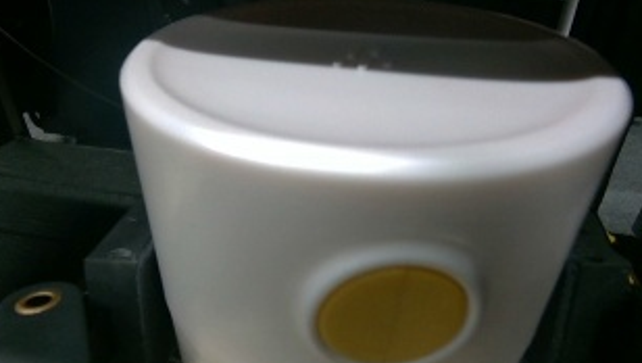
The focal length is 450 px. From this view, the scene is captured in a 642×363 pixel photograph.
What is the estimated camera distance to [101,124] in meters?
1.525

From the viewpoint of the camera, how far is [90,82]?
1.449m

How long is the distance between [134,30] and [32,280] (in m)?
1.329

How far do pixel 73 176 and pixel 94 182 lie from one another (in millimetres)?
18

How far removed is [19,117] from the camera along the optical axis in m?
0.309

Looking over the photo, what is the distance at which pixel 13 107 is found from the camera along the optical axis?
11.94 inches

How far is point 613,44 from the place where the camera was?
68.81 inches

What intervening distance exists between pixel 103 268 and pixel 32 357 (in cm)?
1.6

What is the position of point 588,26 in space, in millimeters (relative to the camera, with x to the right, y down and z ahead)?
(977, -569, 1704)

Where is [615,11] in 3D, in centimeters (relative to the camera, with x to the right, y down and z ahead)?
(105.6, -61.1, 167.7)

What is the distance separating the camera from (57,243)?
218 mm

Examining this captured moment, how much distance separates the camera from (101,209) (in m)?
0.242

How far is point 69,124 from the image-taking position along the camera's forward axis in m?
1.539

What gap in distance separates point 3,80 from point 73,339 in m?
0.314

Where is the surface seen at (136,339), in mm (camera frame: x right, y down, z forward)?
(-29, 25, 70)

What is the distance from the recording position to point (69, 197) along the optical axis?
0.251 m
